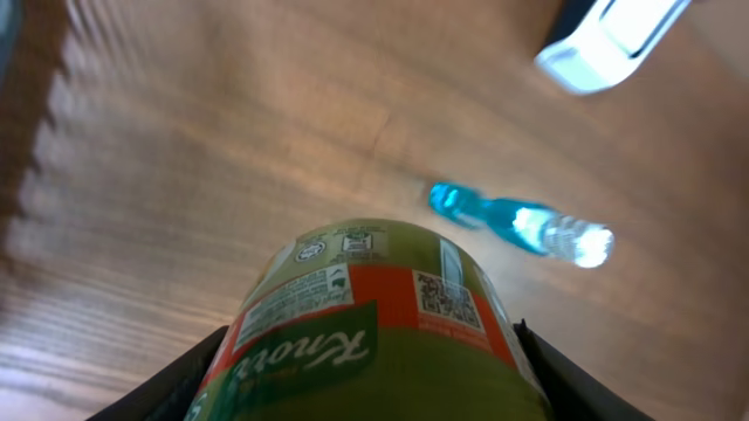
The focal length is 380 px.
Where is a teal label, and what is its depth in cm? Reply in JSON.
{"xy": [313, 354], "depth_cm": 5.8}
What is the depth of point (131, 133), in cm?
29.8
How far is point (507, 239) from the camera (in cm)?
30.8
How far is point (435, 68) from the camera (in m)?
0.38
